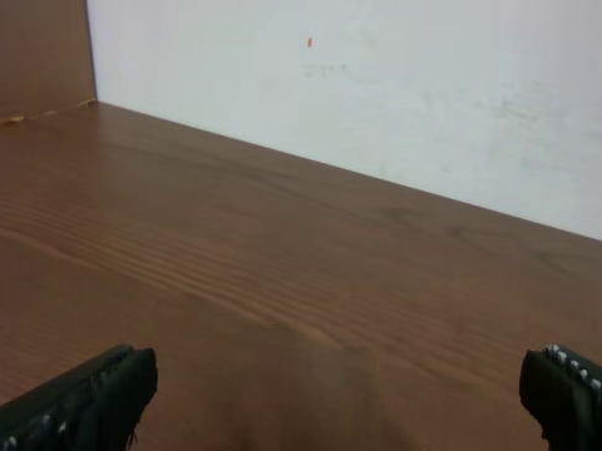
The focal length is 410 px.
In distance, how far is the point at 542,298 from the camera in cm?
41.2

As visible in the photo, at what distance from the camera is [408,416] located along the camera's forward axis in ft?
0.910

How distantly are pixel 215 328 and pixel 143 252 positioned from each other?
0.117 meters

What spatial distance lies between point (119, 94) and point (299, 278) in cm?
49.3

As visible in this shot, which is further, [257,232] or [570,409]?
[257,232]

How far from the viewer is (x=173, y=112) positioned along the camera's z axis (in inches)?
26.50

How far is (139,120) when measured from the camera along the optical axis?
2.180 feet

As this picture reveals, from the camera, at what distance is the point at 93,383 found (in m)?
0.077

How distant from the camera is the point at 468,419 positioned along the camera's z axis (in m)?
0.280

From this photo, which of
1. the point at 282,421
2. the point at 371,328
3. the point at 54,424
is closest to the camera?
the point at 54,424

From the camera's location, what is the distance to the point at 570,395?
0.070 meters

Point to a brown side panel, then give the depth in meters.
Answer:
[13,57], 0.568 meters

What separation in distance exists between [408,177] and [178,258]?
1.177ft

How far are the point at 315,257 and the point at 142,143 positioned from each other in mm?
332

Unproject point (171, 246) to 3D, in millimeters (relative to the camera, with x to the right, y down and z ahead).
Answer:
(-124, 20, 408)

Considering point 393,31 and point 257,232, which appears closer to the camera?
point 257,232

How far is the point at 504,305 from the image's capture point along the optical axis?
1.297 ft

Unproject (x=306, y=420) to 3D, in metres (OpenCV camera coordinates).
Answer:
(0.004, 0.128, 0.268)
